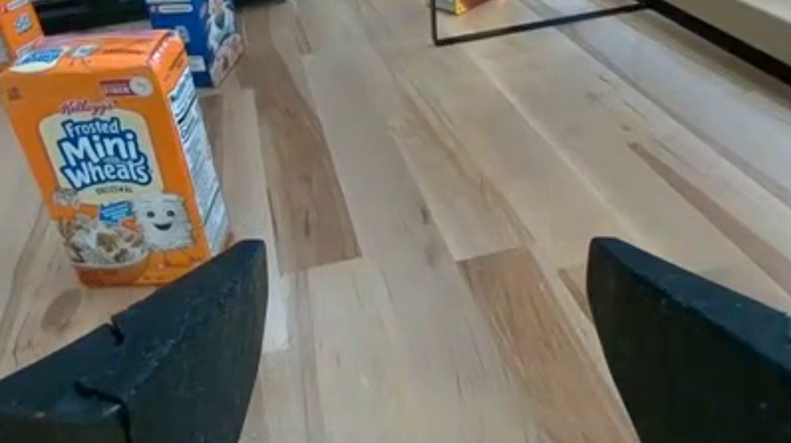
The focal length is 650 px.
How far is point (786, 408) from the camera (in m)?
0.06
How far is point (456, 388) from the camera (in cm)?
26.3
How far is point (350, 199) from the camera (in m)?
0.38
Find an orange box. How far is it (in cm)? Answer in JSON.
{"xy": [98, 96], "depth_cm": 27.8}
